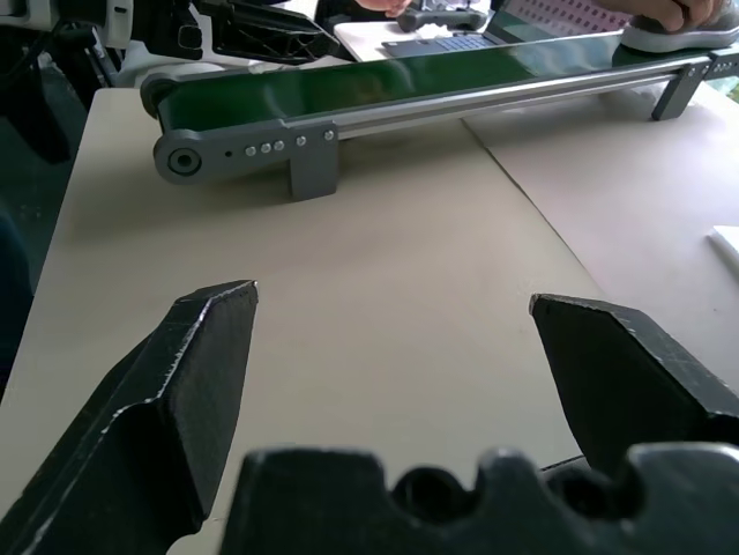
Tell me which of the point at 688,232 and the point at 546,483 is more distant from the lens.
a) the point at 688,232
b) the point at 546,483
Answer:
a
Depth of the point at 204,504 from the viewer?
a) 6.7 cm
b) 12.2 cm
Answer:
a
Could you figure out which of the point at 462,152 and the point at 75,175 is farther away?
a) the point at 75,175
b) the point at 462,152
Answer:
b
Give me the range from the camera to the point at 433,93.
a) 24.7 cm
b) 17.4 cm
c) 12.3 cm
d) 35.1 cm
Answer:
d
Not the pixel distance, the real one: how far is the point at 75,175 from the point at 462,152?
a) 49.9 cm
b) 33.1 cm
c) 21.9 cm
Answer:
b
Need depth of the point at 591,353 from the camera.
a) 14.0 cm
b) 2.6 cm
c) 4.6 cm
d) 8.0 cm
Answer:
d
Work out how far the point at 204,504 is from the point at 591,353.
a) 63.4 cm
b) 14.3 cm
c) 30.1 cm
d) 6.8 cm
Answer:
d
